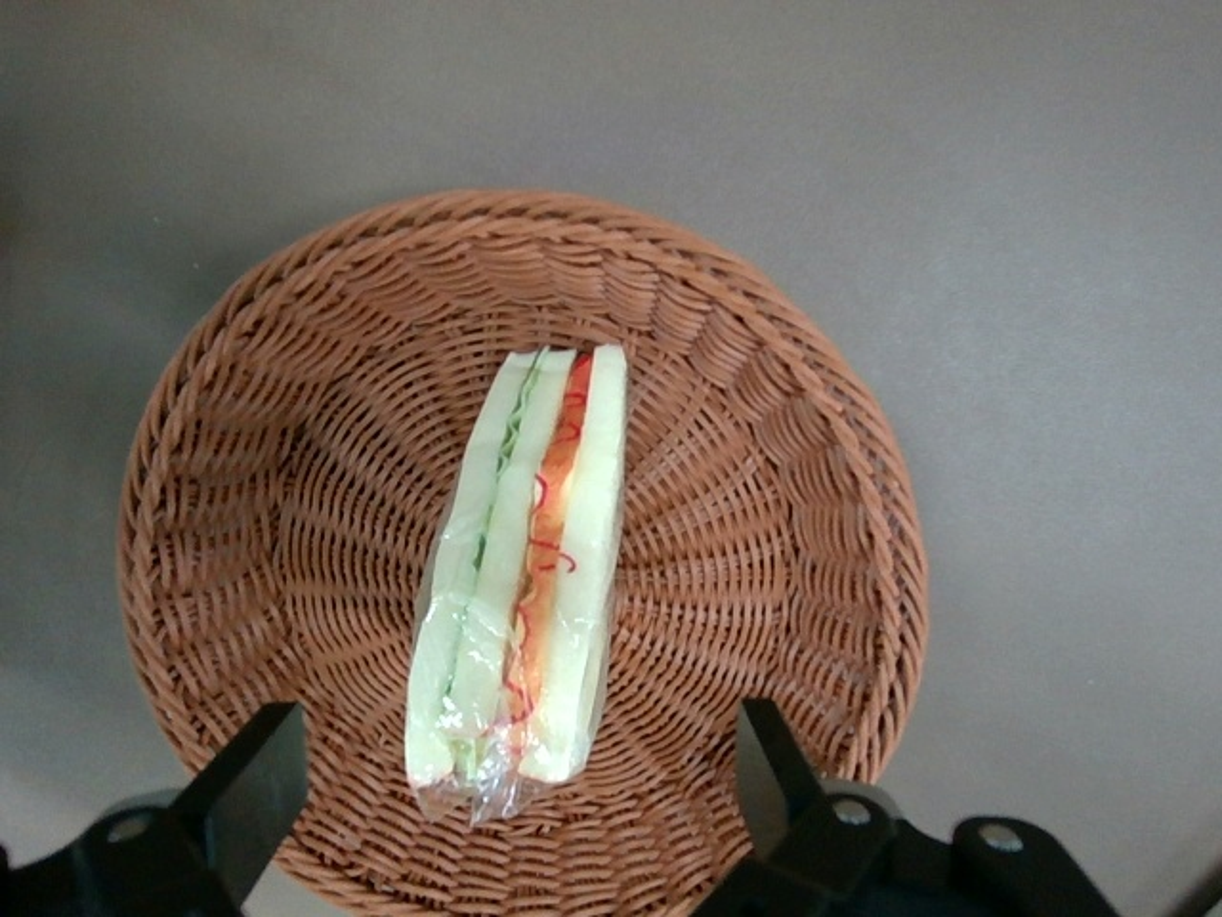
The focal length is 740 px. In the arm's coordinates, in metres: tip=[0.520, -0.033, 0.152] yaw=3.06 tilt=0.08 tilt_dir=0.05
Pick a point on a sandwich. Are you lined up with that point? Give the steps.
Sandwich: pixel (520, 583)
Spot straight below the gripper: (585, 621)
Offset right in the image ≈ -0.019 m
Offset up in the image ≈ 0.011 m
Image right, in the arm's axes = (cos(yaw), sin(yaw)) = (cos(3.06), sin(3.06)) = (-0.997, 0.082)
Image up, in the arm's axes = (-sin(yaw), cos(yaw)) = (-0.082, -0.997)
Move = offset right · image right + offset up · image up = -0.019 · (-0.997, 0.082) + 0.011 · (-0.082, -0.997) = (0.018, -0.013) m
Target = tip + move = (0.520, -0.033) + (0.018, -0.013) = (0.538, -0.046) m
Distance to move = √(0.018² + (-0.013)²) = 0.022 m
Lined up (within 0.02 m)? 0.022 ≥ 0.02, so no
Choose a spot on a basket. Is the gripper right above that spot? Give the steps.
Basket: pixel (764, 480)
Spot straight below the gripper: (585, 621)
Offset right in the image ≈ 0.060 m
Offset up in the image ≈ 0.024 m
Image right, in the arm's axes = (cos(yaw), sin(yaw)) = (cos(3.06), sin(3.06)) = (-0.997, 0.082)
Image up, in the arm's axes = (-sin(yaw), cos(yaw)) = (-0.082, -0.997)
Move = offset right · image right + offset up · image up = 0.060 · (-0.997, 0.082) + 0.024 · (-0.082, -0.997) = (-0.062, -0.019) m
Target = tip + move = (0.520, -0.033) + (-0.062, -0.019) = (0.458, -0.052) m
Distance to move = √((-0.062)² + (-0.019)²) = 0.065 m
Lined up (within 0.02 m)? 0.065 ≥ 0.02, so no
